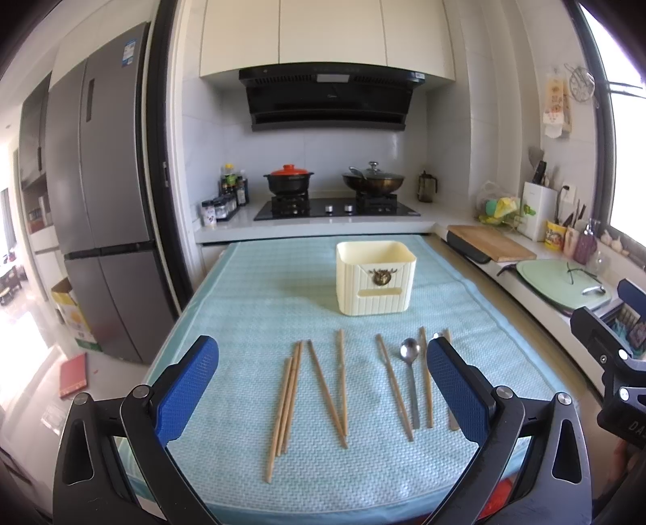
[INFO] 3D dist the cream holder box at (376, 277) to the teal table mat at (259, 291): 32 cm
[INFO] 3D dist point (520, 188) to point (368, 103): 90 cm
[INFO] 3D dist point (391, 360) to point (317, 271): 38 cm
